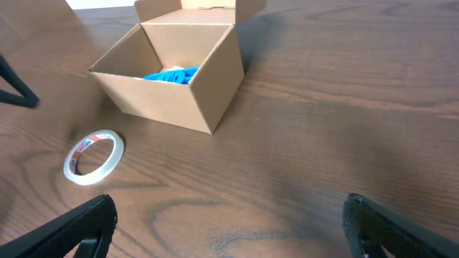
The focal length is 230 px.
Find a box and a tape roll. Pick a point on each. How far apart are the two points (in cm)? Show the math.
Box: at (183, 36), depth ≈ 39.8 cm
Tape roll: at (87, 179), depth ≈ 34.3 cm
Offset across the image ≈ 27.0 cm
Depth offset = 39.8 − 34.3 = 5.5 cm
Distance = √(offset across the image² + depth offset²) = √(27.0² + 5.5²) = 27.6 cm
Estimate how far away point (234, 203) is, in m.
0.276
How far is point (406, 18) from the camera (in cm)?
41.5
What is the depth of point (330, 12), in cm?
48.2
